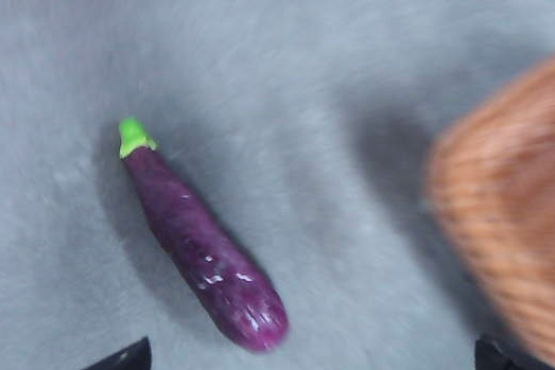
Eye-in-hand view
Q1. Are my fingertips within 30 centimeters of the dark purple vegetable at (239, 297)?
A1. yep

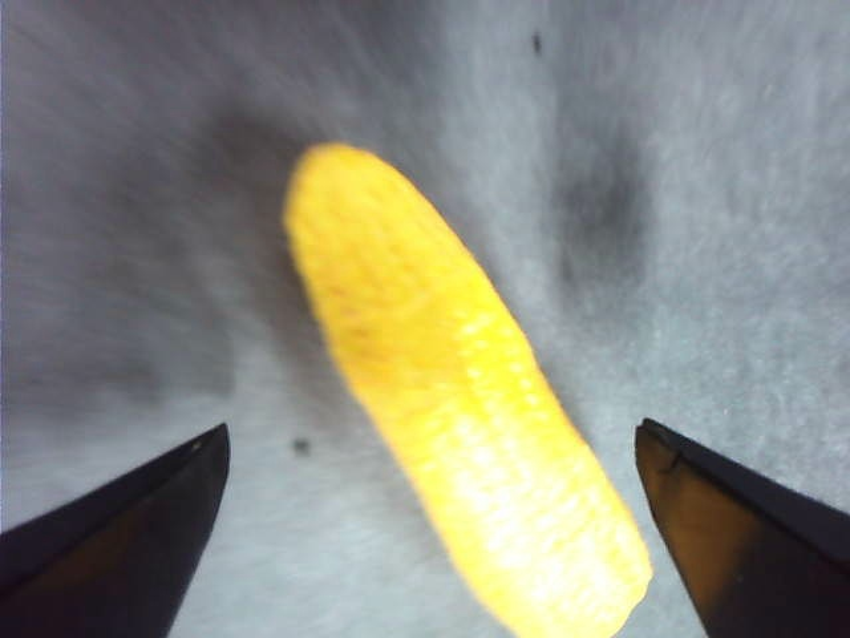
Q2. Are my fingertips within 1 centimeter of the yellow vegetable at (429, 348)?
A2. nope

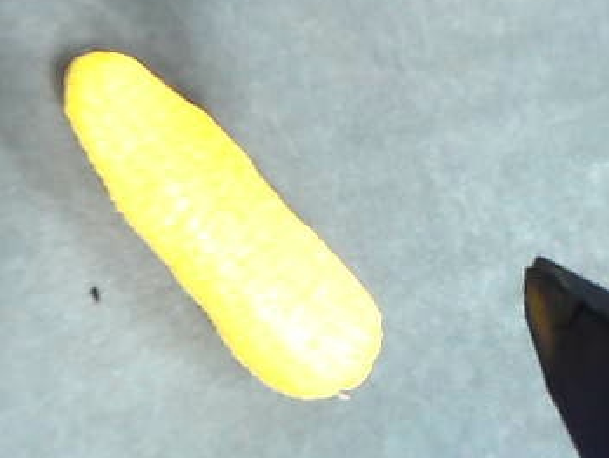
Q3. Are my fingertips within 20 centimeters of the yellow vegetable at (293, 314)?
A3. yep

